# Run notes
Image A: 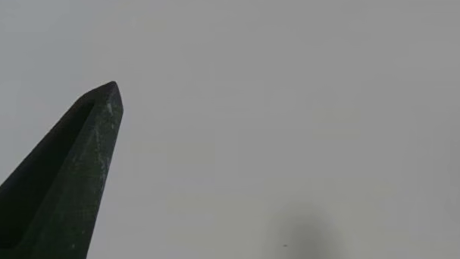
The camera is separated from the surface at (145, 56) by 28.4 centimeters.
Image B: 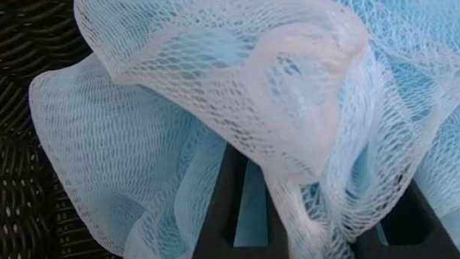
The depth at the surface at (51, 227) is 25.3 centimeters.
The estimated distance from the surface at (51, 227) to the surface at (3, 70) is 8.4 centimeters.
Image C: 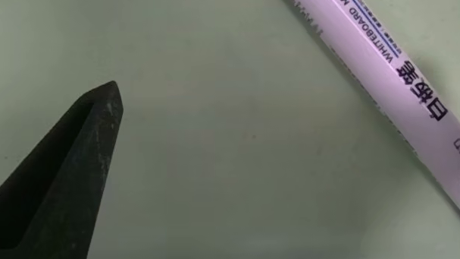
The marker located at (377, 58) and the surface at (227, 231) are 6.9 centimeters apart.
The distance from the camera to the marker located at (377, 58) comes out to 13.3 centimeters.
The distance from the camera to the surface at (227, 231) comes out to 15.4 centimeters.
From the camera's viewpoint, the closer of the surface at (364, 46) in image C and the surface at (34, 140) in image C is the surface at (364, 46) in image C.
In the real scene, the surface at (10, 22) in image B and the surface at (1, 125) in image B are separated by 6.3 centimeters, point to point.
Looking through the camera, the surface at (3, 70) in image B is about 21.4 centimeters away.
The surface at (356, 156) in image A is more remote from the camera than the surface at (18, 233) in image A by 14.3 centimeters.
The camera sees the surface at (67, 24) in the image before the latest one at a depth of 19.4 centimeters.
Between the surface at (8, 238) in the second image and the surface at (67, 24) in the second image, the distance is 10.1 centimeters.
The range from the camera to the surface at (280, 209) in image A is 20.6 centimeters.
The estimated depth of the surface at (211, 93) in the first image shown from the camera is 25.9 centimeters.
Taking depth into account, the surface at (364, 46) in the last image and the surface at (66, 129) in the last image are 8.1 centimeters apart.
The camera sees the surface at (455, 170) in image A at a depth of 21.2 centimeters.
